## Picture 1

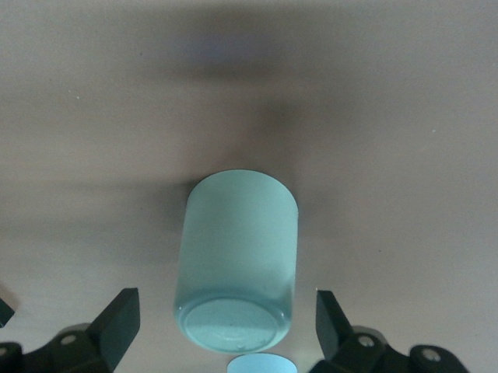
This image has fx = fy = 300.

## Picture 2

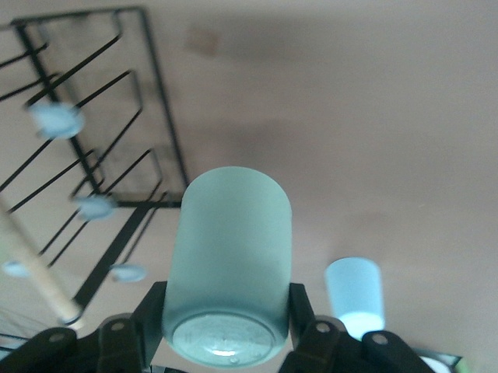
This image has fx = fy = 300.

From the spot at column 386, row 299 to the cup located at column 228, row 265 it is 0.424 m.
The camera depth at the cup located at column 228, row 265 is 0.130 m.
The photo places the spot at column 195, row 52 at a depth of 0.290 m.
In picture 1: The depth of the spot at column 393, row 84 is 0.157 m.
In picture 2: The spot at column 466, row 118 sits 0.290 m from the camera.
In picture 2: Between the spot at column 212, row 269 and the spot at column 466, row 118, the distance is 0.296 m.
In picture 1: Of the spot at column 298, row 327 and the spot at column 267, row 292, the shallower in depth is the spot at column 267, row 292.
